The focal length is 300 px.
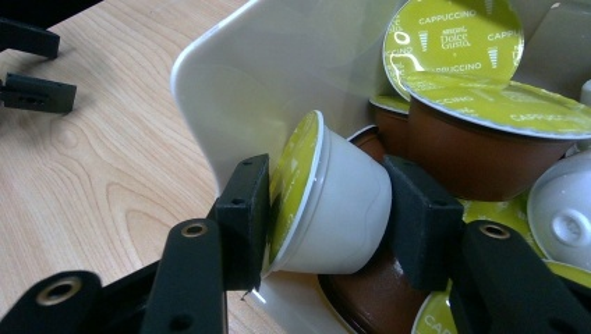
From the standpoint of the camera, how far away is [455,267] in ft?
0.22

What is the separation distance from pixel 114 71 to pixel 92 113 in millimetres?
50

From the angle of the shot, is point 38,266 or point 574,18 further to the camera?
point 38,266

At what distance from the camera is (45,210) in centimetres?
18.8

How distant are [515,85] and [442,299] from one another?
0.08 meters

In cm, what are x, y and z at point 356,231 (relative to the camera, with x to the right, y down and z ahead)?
(1.6, 1.7, 7.8)

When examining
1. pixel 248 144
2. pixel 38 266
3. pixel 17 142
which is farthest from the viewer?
pixel 17 142

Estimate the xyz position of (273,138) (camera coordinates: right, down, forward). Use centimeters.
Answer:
(-0.7, -0.9, 10.2)

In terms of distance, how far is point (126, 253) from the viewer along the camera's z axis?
165mm

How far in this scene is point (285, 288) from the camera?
0.298ft

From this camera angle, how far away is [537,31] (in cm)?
12.0

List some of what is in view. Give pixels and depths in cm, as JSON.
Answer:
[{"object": "white coffee capsule", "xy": [332, 205], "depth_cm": 7.9}, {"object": "white box", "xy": [258, 77], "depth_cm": 8.9}]

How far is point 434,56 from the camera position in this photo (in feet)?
0.41

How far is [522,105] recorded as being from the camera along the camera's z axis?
81mm

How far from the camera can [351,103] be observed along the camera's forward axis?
0.450ft

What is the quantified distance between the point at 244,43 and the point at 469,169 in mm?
72

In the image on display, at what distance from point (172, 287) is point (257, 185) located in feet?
0.10

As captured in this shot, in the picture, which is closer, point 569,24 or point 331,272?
point 331,272
